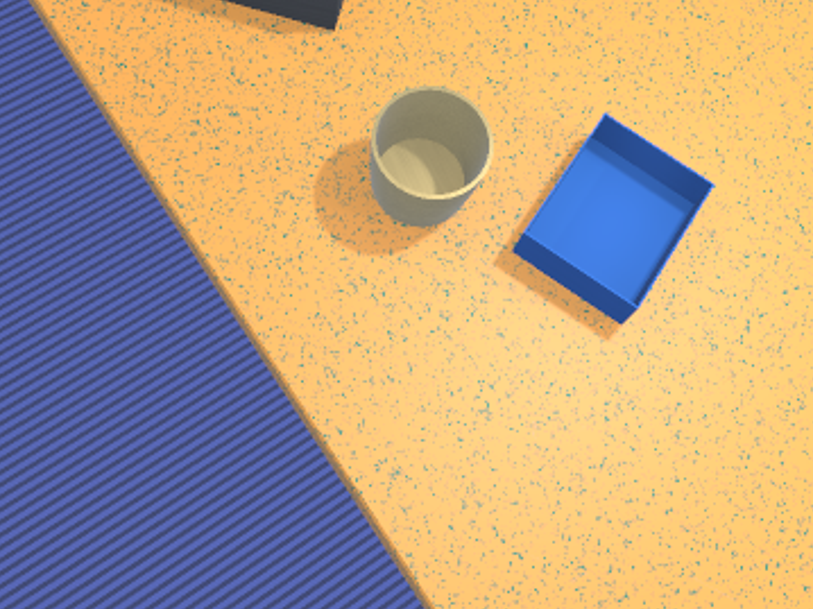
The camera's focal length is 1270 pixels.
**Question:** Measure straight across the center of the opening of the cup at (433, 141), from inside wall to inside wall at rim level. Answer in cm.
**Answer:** Roughly 7.6 centimeters.

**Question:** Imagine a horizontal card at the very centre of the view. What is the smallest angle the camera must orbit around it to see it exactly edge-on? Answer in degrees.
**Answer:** Roughly 72°.

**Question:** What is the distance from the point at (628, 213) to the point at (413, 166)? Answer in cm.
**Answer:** Roughly 16.1 centimeters.

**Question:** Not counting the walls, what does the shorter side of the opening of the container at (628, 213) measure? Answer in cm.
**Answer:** Roughly 9.0 centimeters.

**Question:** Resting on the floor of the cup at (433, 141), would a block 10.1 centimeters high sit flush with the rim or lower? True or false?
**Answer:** False.

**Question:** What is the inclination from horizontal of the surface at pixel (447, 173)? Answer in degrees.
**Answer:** Roughly 1°.

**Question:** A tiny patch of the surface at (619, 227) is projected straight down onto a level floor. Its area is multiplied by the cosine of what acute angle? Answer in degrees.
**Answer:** Roughly 0°.

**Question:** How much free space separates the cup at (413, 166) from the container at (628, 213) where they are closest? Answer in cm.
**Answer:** Roughly 4.3 centimeters.

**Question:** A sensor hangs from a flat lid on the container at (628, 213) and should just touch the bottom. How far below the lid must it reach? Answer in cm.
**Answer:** Roughly 4.0 centimeters.

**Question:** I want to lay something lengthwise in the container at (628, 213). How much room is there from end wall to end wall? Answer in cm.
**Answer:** Roughly 11.0 centimeters.

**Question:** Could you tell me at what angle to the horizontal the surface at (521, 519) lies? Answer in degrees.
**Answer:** Roughly 0°.

